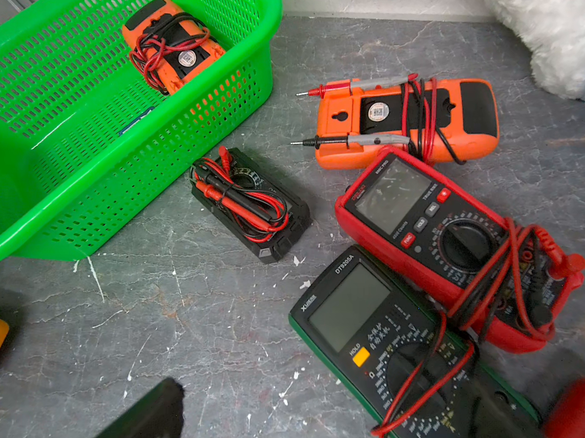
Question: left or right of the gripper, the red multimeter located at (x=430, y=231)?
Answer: right

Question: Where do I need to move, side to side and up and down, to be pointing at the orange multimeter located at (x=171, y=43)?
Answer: left 181 millimeters; up 121 millimeters

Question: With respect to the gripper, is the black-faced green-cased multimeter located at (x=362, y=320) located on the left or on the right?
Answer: right

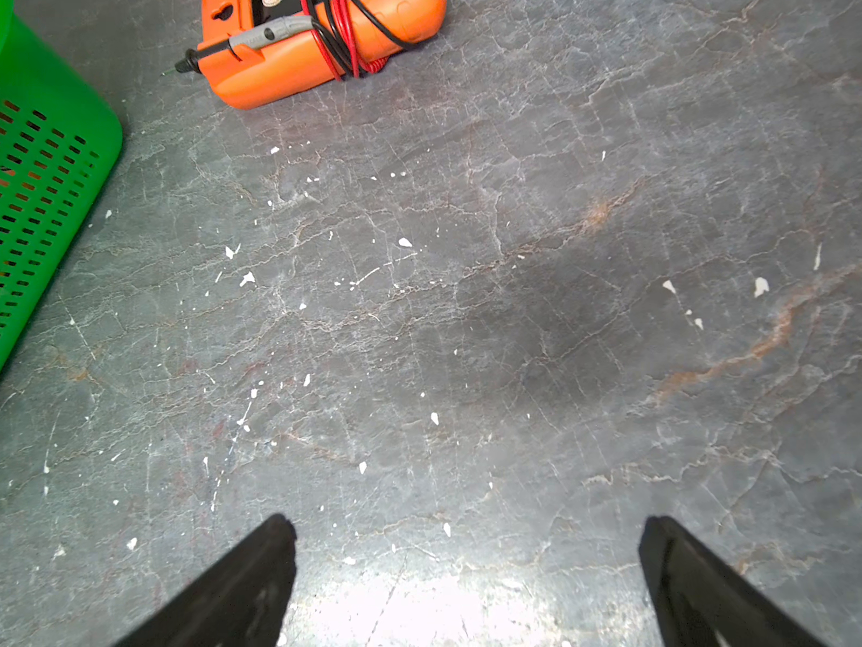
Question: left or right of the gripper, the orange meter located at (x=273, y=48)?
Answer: left

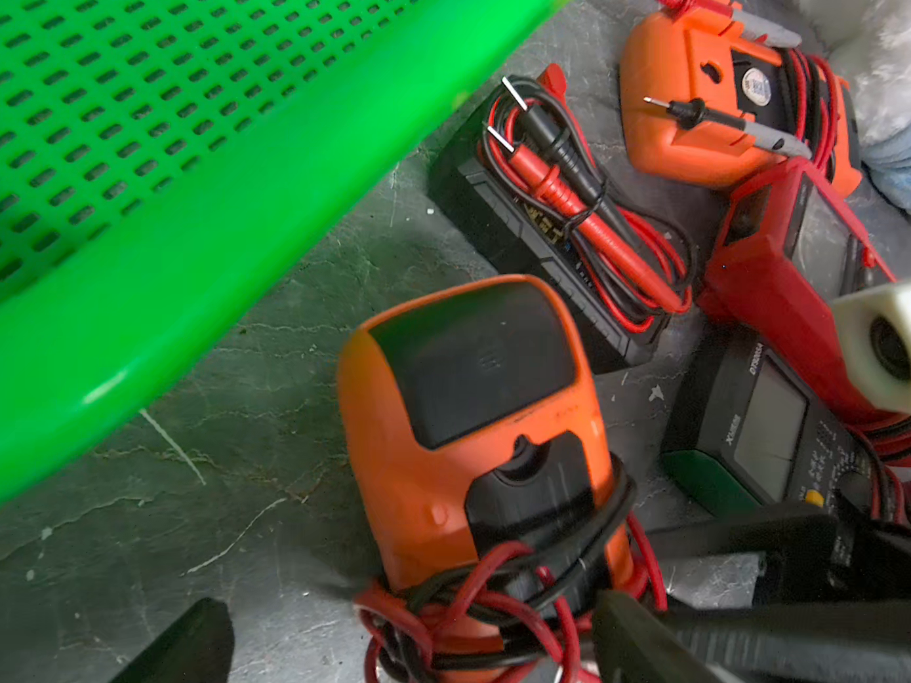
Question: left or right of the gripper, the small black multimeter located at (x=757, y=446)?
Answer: right

